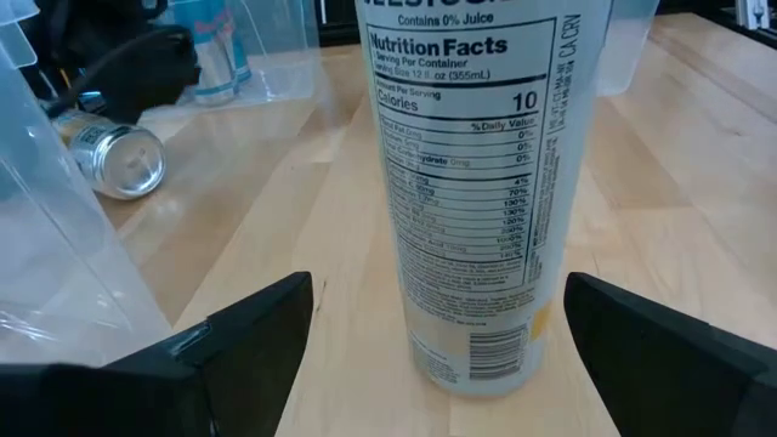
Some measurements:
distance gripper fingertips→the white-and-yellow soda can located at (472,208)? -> 1.1 in
